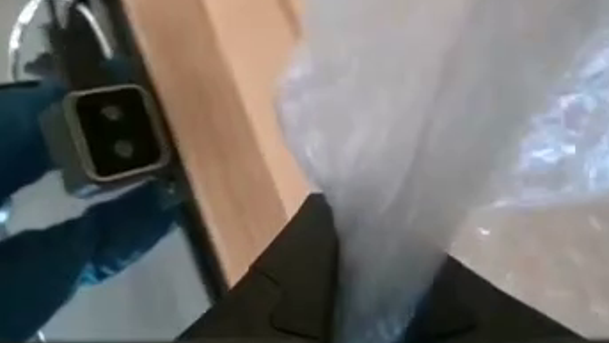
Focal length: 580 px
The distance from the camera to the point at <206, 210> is 29.0 centimeters.
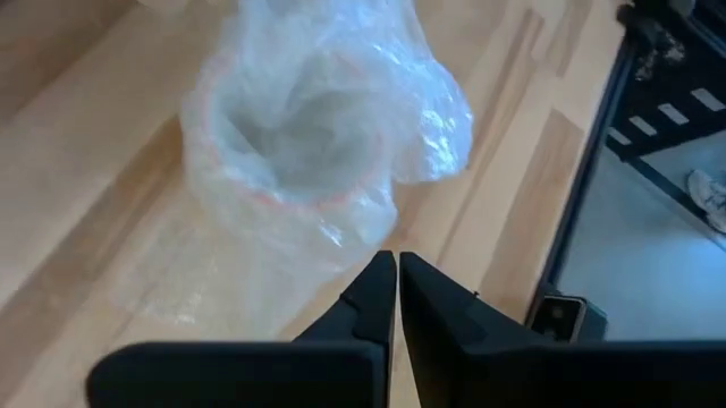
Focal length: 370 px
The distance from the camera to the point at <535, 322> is 29.4 centimeters.
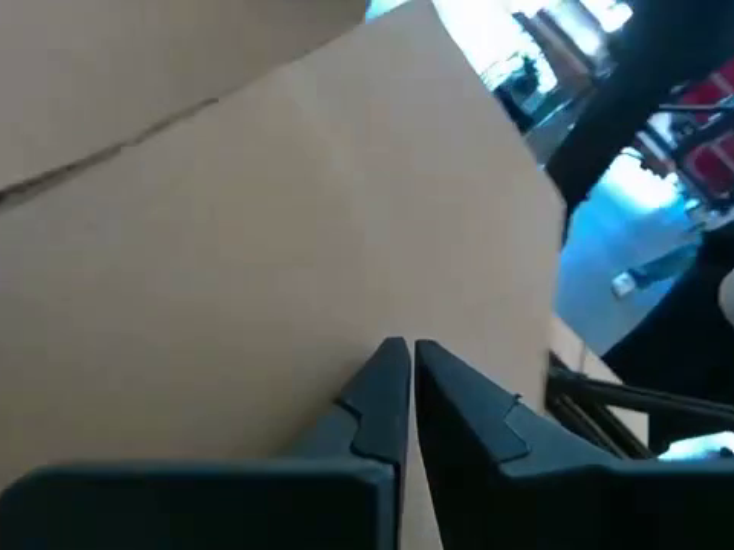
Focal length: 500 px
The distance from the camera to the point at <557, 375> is 59.7 centimeters.
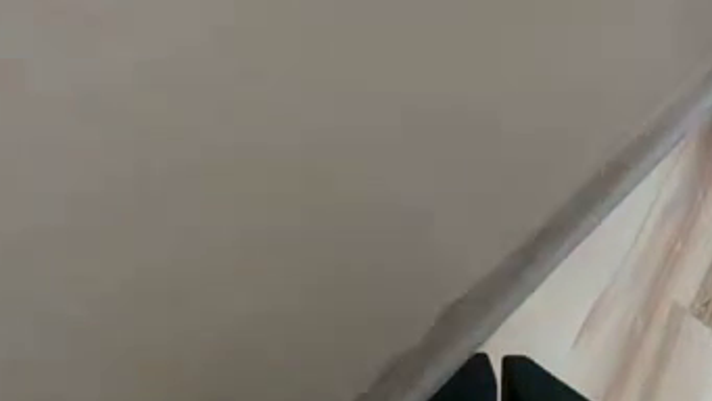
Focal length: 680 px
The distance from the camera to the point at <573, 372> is 37.1 centimeters.
